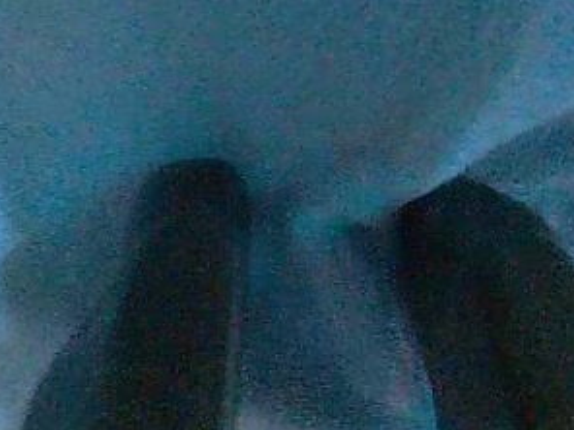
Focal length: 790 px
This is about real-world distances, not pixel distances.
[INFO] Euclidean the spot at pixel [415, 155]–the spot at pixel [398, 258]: 0.6 inches
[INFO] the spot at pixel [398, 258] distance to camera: 3.7 inches
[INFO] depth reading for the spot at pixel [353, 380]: 4.2 inches
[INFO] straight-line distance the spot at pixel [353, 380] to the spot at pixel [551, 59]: 2.0 inches
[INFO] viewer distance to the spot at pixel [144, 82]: 3.4 inches
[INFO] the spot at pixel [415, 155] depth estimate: 3.3 inches
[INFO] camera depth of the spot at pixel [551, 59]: 2.9 inches
